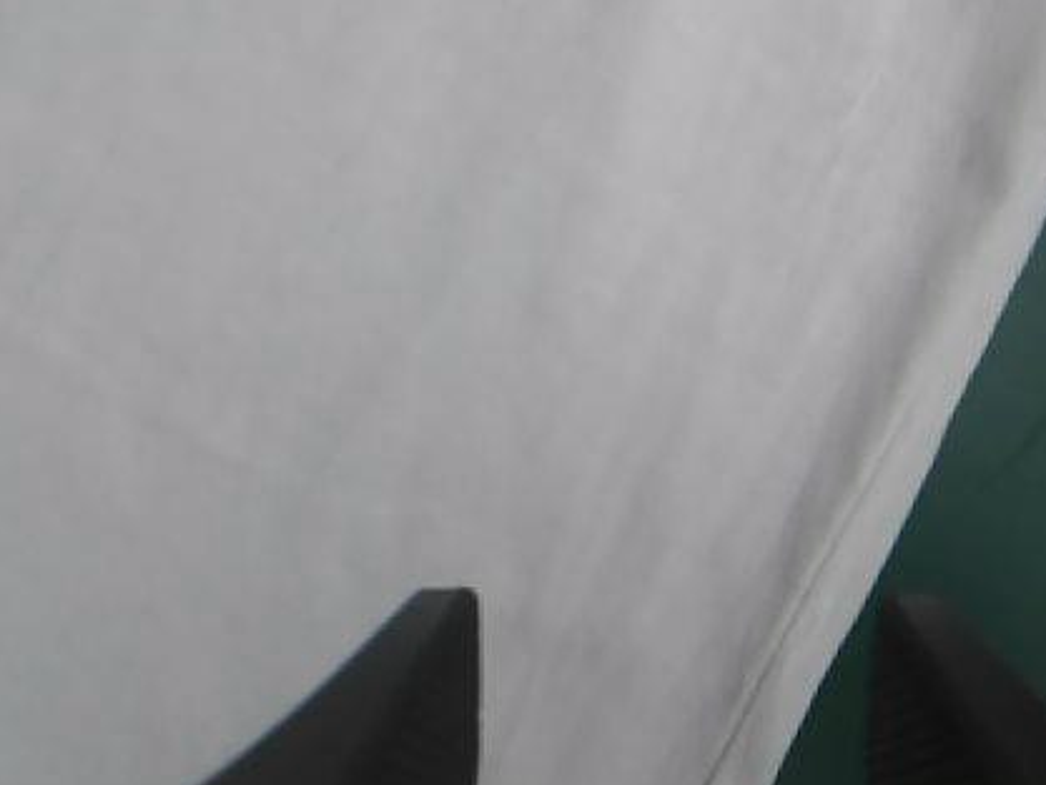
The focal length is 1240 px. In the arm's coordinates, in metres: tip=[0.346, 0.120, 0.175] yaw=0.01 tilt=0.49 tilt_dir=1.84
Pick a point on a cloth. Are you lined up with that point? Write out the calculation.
Cloth: pixel (515, 206)
Where the gripper would land: (732, 602)
Gap right in the picture ≈ -0.040 m
Gap up in the picture ≈ 0.068 m
Picture right, in the arm's axes = (cos(yaw), sin(yaw)) = (cos(0.01), sin(0.01)) = (1.000, 0.010)
Picture up, in the arm's axes = (-sin(yaw), cos(yaw)) = (-0.010, 1.000)
Move = gap right * picture right + gap up * picture up = -0.040 * (1.000, 0.010) + 0.068 * (-0.010, 1.000) = (-0.041, 0.068) m
Goal = tip + move = (0.346, 0.120) + (-0.041, 0.068) = (0.305, 0.188) m
Length of the move = sqrt((-0.041)^2 + 0.068^2) = 0.079 m
Lined up (within 0.02 m)? 0.079 >= 0.02, so no
